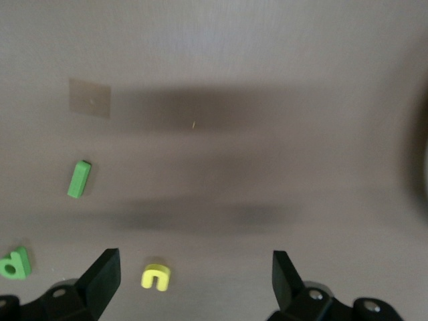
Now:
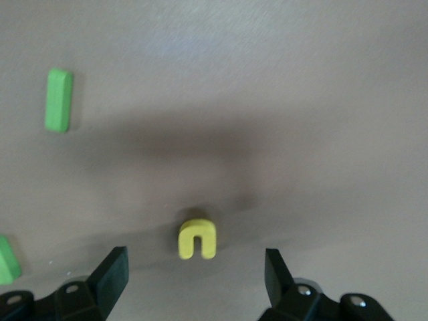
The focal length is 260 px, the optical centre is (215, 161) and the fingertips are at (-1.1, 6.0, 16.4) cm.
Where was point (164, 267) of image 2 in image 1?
[130, 290]
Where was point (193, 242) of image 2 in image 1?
[152, 279]
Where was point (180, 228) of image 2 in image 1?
[145, 269]
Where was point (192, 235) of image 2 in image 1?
[152, 274]
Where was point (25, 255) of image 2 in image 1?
[35, 258]
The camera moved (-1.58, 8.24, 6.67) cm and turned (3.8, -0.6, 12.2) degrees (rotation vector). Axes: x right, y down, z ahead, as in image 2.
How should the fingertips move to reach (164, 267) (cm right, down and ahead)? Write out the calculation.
Same point in image 1: (130, 290)
Lens distortion: small
With the camera's turn undone = (130, 290) rotated by (-3.8, 0.6, -12.2) degrees = (162, 327)
Shift in y = 327 - 267 = 60 px
Pixels from centre = 327 - 161 = 166 px
Depth = (focal length * move down - pixels from centre * move ahead) / shift = (260 * 8.24 - 166 * 6.67) / 60 = (2142.4 - 1107.22) / 60 = 1035.18 / 60 = 17.3 cm
Right of the camera = (x - centre x) * depth / focal length = (164 - 215) * 17.3 / 260 = -3.4 cm
Down from the camera = (y - centre y) * depth / focal length = (267 - 161) * 17.3 / 260 = 7.1 cm
From the fingertips = (right, down, depth) - fingertips = (-3.4, 7.1, 17.3) - (-1.1, 6.0, 16.4) = (-2.3, 1.1, 0.9) cm
Between the fingers? maybe
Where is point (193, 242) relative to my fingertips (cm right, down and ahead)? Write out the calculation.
Same point in image 1: (152, 279)
Lens distortion: small
With the camera's turn undone = (152, 279) rotated by (-3.8, 0.6, -12.2) degrees = (182, 311)
Shift in y = 311 - 242 = 69 px
Pixels from centre = 311 - 161 = 150 px
Depth = (focal length * move down - pixels from centre * move ahead) / shift = (260 * 8.24 - 150 * 6.67) / 69 = (2142.4 - 1000.5) / 69 = 1141.9 / 69 = 16.5 cm
Right of the camera = (x - centre x) * depth / focal length = (193 - 215) * 16.5 / 260 = -1.4 cm
Down from the camera = (y - centre y) * depth / focal length = (242 - 161) * 16.5 / 260 = 5.1 cm
From the fingertips = (right, down, depth) - fingertips = (-1.4, 5.1, 16.5) - (-1.1, 6.0, 16.4) = (-0.3, -0.9, 0.1) cm
Between the fingers? yes
